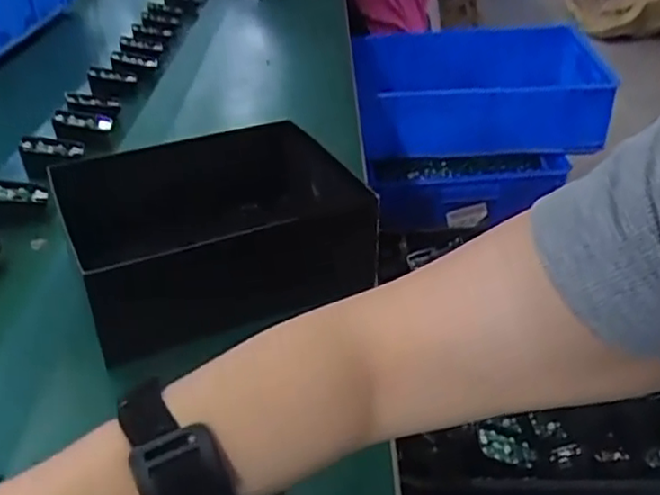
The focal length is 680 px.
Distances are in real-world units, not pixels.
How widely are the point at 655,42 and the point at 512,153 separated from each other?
3.997 ft

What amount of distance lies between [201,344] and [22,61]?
1.904 ft

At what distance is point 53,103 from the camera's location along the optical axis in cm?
80.9

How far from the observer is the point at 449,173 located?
4.061ft

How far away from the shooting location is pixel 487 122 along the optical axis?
1.240m

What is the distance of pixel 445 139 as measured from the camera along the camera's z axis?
123.8 cm

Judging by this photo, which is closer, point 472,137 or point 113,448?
point 113,448

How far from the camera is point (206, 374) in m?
0.314

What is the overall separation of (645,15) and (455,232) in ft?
5.318

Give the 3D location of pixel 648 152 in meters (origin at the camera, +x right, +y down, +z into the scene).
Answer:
(0.119, -0.036, 0.254)

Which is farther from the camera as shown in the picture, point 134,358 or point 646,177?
point 134,358

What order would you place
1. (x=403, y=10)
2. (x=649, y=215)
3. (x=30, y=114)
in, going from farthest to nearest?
(x=403, y=10) → (x=30, y=114) → (x=649, y=215)

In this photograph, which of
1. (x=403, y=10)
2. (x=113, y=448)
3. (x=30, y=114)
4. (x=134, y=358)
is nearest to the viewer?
(x=113, y=448)

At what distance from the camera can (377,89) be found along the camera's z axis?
1.150m

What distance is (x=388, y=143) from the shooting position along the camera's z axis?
1209 millimetres

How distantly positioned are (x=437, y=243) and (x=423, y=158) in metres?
0.400

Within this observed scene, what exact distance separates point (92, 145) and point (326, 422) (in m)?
0.678

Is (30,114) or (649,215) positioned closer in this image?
(649,215)

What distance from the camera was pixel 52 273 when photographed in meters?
0.600

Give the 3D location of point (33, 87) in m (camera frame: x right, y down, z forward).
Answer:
(-0.370, -0.199, 0.847)

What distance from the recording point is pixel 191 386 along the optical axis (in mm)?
310

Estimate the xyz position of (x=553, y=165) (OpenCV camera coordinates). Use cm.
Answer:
(38.9, -14.3, 118.1)

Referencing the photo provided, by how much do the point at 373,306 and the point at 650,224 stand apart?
5.15 inches
